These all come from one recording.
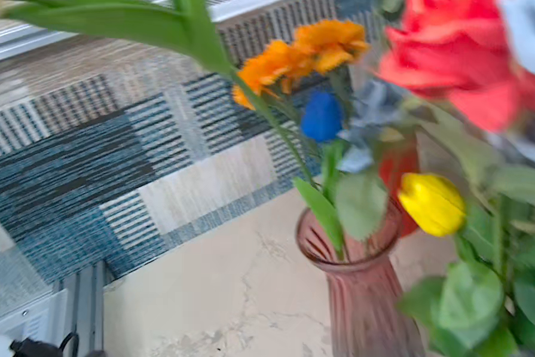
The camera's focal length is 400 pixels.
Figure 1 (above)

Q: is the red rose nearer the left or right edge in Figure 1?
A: right
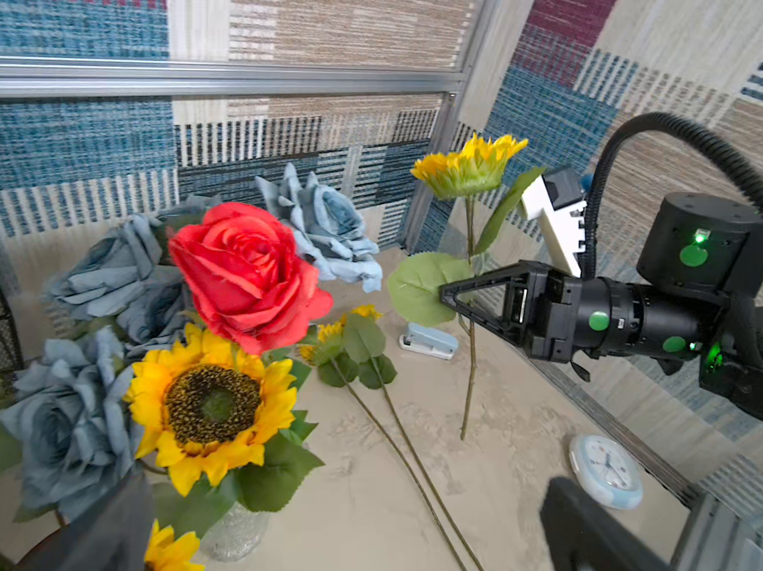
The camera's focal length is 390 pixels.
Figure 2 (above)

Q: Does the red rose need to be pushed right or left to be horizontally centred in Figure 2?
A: right
